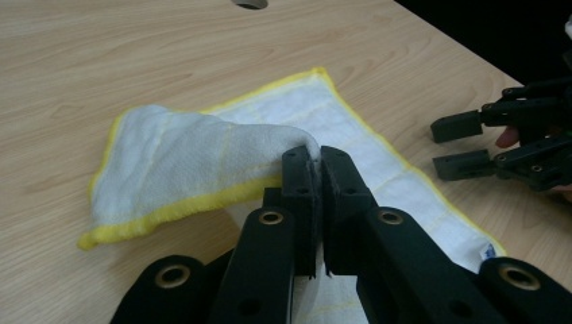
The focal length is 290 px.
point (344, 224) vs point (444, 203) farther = point (444, 203)
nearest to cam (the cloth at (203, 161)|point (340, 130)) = the cloth at (203, 161)
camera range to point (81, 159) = 19.5 centimeters
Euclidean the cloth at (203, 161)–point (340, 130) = 14.6 centimeters
